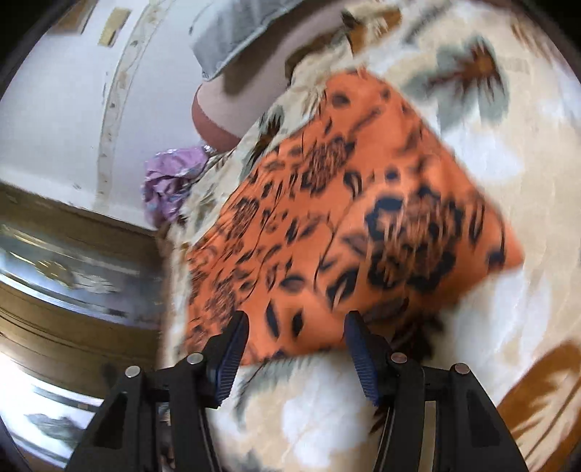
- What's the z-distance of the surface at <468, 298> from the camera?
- 10.5 cm, roughly.
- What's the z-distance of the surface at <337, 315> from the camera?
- 14.6 cm, roughly.
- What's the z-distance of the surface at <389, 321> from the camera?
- 13.3 cm, roughly.
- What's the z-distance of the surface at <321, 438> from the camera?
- 14.2 cm, roughly.
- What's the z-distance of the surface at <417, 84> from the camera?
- 15.6 cm, roughly.
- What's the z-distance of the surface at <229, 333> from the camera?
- 9.4 cm, roughly.
